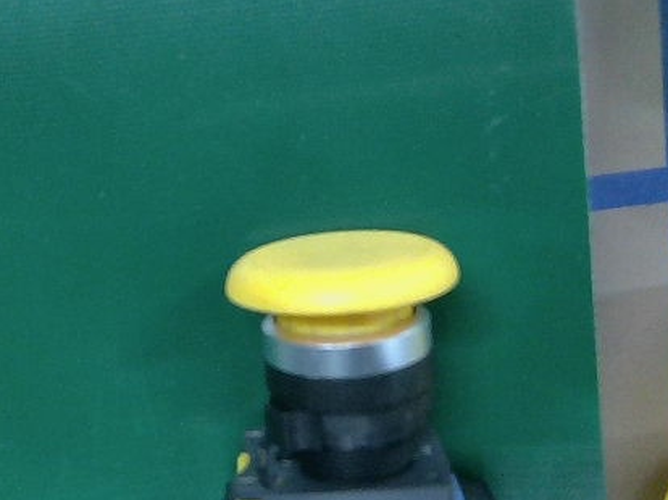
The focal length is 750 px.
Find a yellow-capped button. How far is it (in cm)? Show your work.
Position in the image: (341, 283)
Endpoints: (226, 290), (457, 278)
Apparent span = sqrt((457 - 226)^2 + (290 - 278)^2) = 231 px
Actual span: about 3.9 cm
Distance = focal length * actual span / apparent span = 750 * 3.9 / 231 = 12.7 cm
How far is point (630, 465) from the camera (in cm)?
22.1
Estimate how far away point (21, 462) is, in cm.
14.6
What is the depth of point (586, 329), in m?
0.14
